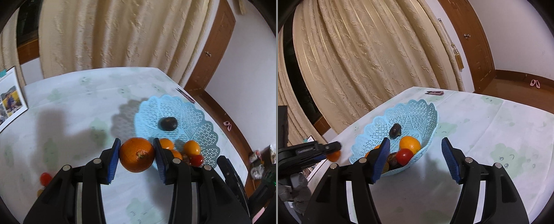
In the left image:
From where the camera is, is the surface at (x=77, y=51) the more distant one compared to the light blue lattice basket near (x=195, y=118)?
Yes.
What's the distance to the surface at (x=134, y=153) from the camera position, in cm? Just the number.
9.7
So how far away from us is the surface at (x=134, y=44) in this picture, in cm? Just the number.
50.8
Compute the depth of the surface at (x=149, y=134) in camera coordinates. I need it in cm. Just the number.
23.3
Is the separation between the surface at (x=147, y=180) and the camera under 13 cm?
No.
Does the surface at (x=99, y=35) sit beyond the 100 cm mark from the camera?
No.
